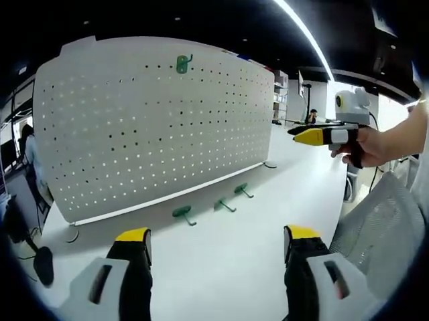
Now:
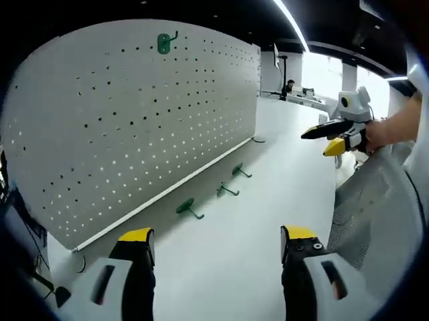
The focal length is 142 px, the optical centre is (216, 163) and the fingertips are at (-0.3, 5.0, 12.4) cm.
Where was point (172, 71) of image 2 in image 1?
[188, 89]
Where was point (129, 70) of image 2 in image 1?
[150, 84]
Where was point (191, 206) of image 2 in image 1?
[187, 214]
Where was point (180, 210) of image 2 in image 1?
[176, 215]
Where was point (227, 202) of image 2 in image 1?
[223, 216]
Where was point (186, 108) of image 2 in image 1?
[198, 125]
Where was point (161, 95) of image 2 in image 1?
[175, 110]
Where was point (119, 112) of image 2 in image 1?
[137, 119]
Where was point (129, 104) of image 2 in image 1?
[146, 113]
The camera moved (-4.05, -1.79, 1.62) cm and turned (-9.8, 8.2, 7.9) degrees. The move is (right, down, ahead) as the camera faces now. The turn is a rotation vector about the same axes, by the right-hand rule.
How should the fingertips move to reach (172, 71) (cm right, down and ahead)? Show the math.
Same point in image 1: (188, 89)
Lens distortion: too large to triangulate
Depth by eye ≈ 21.6 cm
Right of the camera ≈ -8.2 cm
Down from the camera ≈ -17.3 cm
From the fingertips = (right, down, depth) − fingertips = (-8.2, -17.3, 21.6) − (-0.3, 5.0, 12.4) = (-7.9, -22.3, 9.2) cm
If I closed now, would that point be between the fingertips? no
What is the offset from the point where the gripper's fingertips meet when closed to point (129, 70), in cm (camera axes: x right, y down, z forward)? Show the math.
Same point in image 1: (150, 84)
Lens distortion: too large to triangulate
Depth by eye ≈ 15.7 cm
Right of the camera ≈ -13.7 cm
Down from the camera ≈ -14.8 cm
From the fingertips = (right, down, depth) − fingertips = (-13.7, -14.8, 15.7) − (-0.3, 5.0, 12.4) = (-13.4, -19.8, 3.3) cm
If I closed now, would that point be between the fingertips? no
